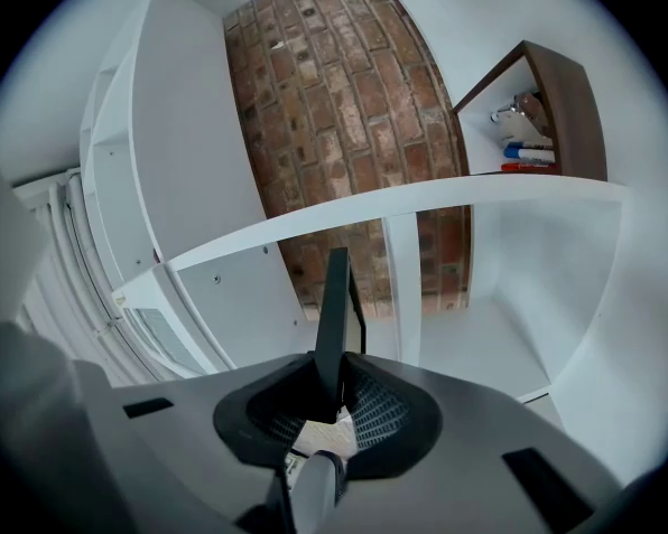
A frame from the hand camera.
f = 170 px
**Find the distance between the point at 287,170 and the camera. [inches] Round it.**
The depth is 15 in.

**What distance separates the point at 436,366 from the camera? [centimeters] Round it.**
Maybe 23 cm.

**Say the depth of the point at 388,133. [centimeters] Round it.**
The depth is 29 cm.

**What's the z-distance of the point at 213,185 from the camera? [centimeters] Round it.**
Its depth is about 23 cm.

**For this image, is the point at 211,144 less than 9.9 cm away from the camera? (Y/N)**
N

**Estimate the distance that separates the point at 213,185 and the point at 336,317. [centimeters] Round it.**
I'd say 29 cm.

